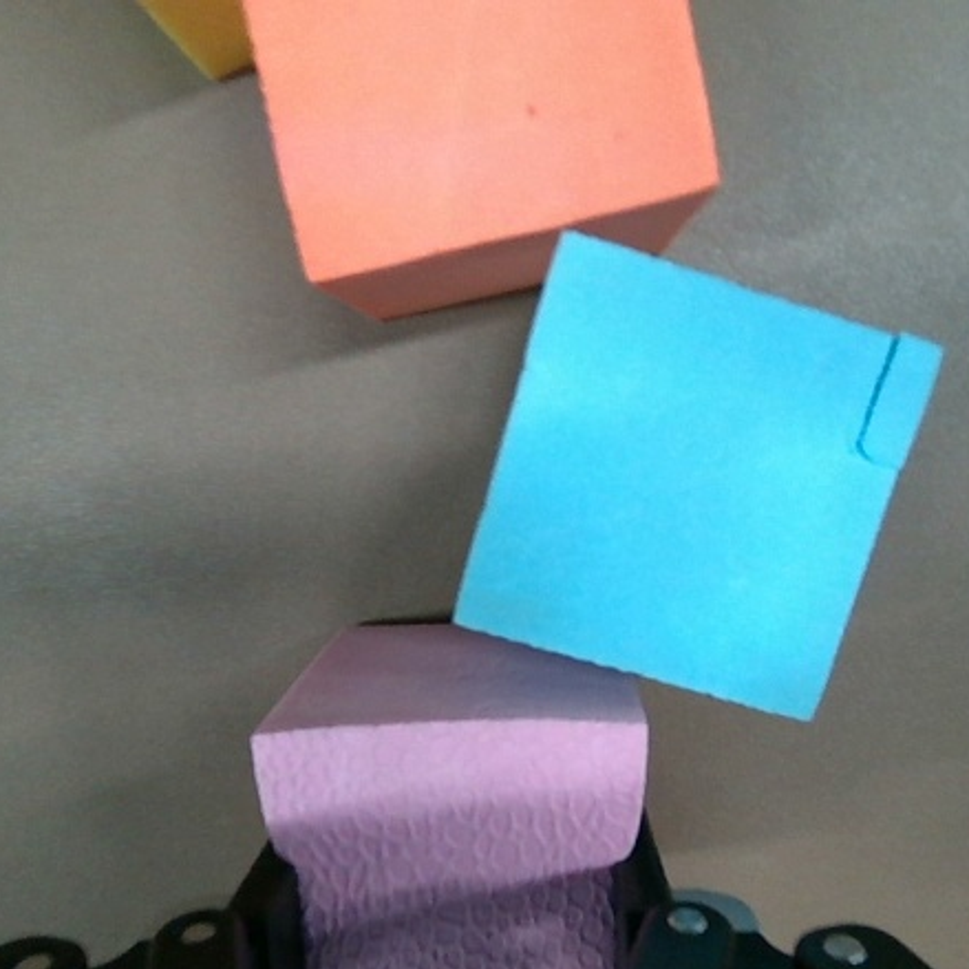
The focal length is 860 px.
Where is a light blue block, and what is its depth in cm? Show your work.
Location: (709, 431)
Edges: (638, 671), (751, 293)
Apparent span = sqrt((751 - 638)^2 + (671 - 293)^2) = 395 px
Real span ≈ 5.9 cm
Depth = focal length * real span / apparent span = 860 * 5.9 / 395 = 12.8 cm
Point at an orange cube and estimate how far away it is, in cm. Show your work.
Location: (451, 131)
Edges: (278, 167), (703, 82)
Apparent span = sqrt((703 - 278)^2 + (167 - 82)^2) = 433 px
Real span ≈ 6.1 cm
Depth = focal length * real span / apparent span = 860 * 6.1 / 433 = 12.1 cm
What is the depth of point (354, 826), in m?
0.13
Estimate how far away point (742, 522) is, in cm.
12.9
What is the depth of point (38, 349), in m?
0.18
